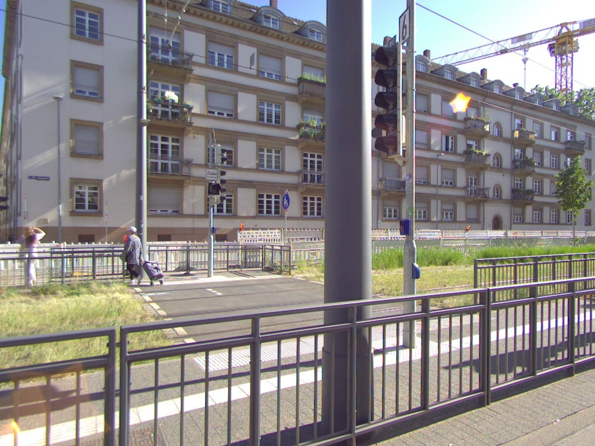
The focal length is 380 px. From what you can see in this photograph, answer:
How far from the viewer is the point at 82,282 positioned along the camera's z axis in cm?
978

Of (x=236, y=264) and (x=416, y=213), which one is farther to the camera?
(x=416, y=213)

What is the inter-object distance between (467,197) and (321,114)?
125 feet

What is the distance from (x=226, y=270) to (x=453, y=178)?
1185 inches

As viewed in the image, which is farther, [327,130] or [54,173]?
[54,173]

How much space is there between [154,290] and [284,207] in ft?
21.4

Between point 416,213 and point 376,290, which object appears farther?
point 416,213

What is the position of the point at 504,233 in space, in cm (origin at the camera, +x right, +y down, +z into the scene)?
(1437, 71, 2632)

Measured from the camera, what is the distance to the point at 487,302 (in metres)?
7.57

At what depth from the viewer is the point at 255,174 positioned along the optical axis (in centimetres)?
2674

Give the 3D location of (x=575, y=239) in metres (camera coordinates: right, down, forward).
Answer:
(19.80, 1.14, 27.05)

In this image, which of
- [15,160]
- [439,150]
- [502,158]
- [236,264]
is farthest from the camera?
[502,158]

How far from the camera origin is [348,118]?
2.65 meters

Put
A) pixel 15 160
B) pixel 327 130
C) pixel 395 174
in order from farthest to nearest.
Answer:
1. pixel 395 174
2. pixel 15 160
3. pixel 327 130

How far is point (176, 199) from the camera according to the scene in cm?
2431

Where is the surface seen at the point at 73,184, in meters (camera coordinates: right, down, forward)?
(-14.99, -2.49, 25.61)

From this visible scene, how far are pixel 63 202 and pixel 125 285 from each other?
14.5 meters

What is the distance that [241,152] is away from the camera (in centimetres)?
2625

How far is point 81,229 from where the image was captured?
21.5m

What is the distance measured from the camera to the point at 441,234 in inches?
907

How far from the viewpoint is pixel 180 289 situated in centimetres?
925

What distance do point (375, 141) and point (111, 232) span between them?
830 inches

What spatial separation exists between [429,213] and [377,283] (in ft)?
89.6
